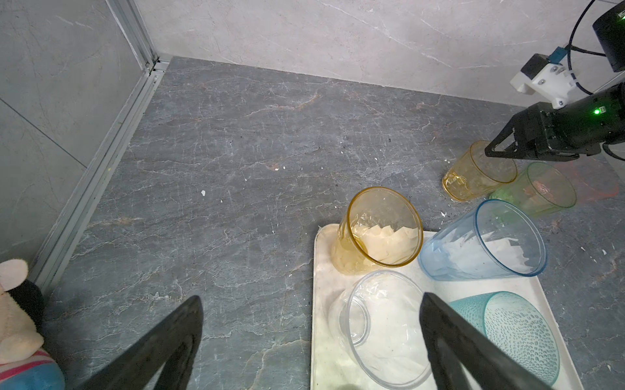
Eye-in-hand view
how much distance between gripper fingers and the translucent teal dotted tumbler at 500,313
Answer:
From the fingertips, the distance to the translucent teal dotted tumbler at 500,313 comes to 0.251 metres.
how much distance between gripper fingers and the tray at 337,372
Answer:
From the fingertips, the distance to the tray at 337,372 comes to 0.256 metres.
